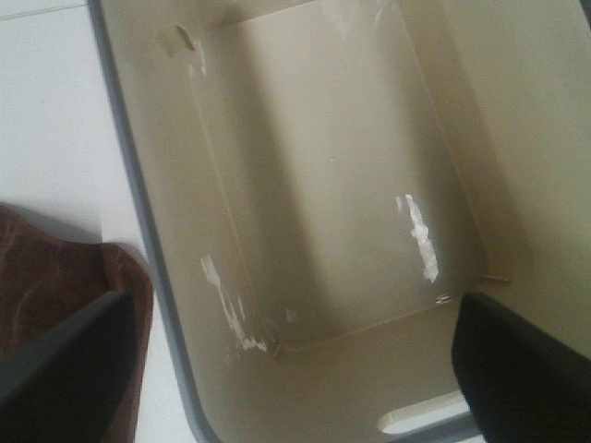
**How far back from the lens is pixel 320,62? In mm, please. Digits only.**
431

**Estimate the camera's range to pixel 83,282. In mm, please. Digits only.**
384

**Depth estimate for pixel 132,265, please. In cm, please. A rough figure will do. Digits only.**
41

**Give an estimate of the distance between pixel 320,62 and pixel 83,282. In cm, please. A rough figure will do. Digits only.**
28

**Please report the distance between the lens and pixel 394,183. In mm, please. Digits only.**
415

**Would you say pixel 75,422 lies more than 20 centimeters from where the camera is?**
No

